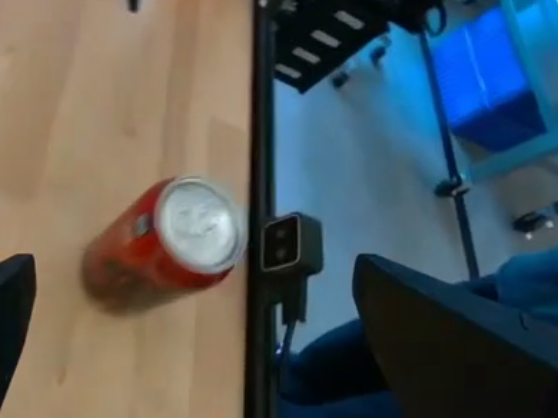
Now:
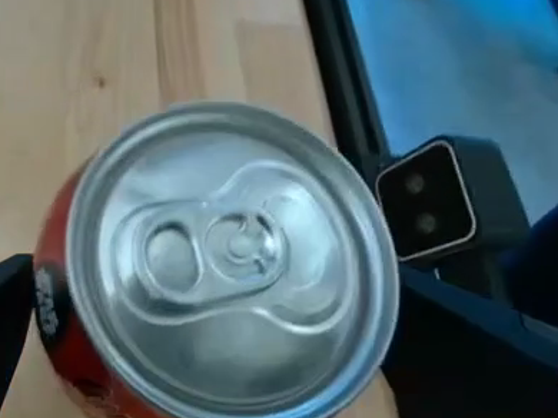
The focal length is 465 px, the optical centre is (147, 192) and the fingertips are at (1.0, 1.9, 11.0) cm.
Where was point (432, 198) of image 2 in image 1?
[285, 242]
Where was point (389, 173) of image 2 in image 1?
[271, 225]
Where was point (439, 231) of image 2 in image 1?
[284, 258]
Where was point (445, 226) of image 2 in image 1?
[287, 256]
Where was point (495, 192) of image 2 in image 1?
[312, 246]
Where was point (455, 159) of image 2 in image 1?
[299, 226]
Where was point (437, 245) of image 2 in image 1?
[280, 264]
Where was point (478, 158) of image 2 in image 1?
[310, 228]
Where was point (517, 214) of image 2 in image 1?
[318, 258]
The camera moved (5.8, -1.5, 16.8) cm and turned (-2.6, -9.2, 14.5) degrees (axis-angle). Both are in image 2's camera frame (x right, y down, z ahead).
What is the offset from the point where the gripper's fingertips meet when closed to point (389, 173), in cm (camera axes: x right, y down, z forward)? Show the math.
Same point in image 1: (271, 225)
Lens distortion: small, but the point shifts too little to triangulate reliably
Depth by eye ~ 21.6 cm
Right of the camera ~ 11.4 cm
Down from the camera ~ -0.9 cm
Offset = (right, down, depth) - fingertips = (11.4, -0.9, 21.6) - (1.0, 1.9, 11.0) = (10.4, -2.8, 10.6) cm
If I closed now, would that point be between the fingertips? no
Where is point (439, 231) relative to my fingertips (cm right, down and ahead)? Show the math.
Same point in image 1: (284, 258)
Lens distortion: small
Corrected for the turn = (284, 258) rotated by (2.6, 9.2, -14.5) degrees = (379, 192)
Shift in x = 379 - 439 = -60 px
Pixels from centre = 379 - 147 = 232 px
Depth = (focal length * move right - pixels from centre * move ahead) / shift = (465 * 5.8 - 232 * 16.8) / (-60) = (2697 - 3897.6) / (-60) = -1200.6 / (-60) = 20.0 cm
Right of the camera = (x - centre x) * depth / focal length = (439 - 147) * 20.0 / 465 = 12.6 cm
Down from the camera = (y - centre y) * depth / focal length = (231 - 192) * 20.0 / 465 = 1.7 cm
Offset = (right, down, depth) - fingertips = (12.6, 1.7, 20.0) - (1.0, 1.9, 11.0) = (11.6, -0.2, 9.0) cm
If I closed now, would that point be between the fingertips? no
